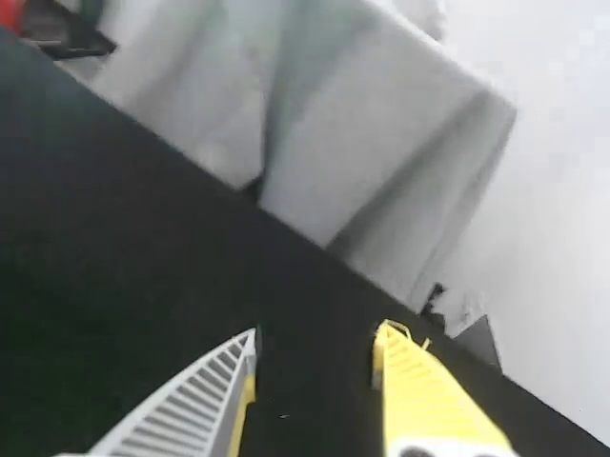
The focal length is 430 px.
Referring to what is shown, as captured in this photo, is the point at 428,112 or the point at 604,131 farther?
the point at 604,131

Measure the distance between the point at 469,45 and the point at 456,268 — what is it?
822 mm

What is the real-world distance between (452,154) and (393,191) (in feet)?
0.319

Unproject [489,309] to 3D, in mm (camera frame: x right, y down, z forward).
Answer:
(603, 268, 1348)

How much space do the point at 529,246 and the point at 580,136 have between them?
1.288 feet

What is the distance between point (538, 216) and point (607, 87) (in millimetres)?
440

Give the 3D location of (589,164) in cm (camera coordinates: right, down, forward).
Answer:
(91.1, -18.3, 134.4)

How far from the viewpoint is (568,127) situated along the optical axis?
1402mm

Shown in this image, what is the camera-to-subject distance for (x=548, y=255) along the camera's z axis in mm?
1263

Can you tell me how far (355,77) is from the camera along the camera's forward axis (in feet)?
1.748

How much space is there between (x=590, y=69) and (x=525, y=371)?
0.956 m

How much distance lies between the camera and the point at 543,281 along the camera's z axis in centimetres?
121.4

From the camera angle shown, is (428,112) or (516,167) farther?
(516,167)

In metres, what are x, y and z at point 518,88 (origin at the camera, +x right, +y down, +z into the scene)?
(0.764, -0.461, 1.484)

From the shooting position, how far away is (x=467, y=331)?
1354 mm

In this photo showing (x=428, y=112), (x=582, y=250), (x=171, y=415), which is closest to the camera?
(x=171, y=415)

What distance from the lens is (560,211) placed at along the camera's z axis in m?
1.333

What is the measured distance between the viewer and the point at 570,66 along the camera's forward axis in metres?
1.383

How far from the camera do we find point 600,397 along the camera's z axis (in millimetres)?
861

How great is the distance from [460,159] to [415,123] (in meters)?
0.092

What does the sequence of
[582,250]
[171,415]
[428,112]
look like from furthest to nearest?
[582,250], [428,112], [171,415]

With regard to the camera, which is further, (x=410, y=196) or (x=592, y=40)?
(x=592, y=40)

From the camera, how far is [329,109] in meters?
0.554
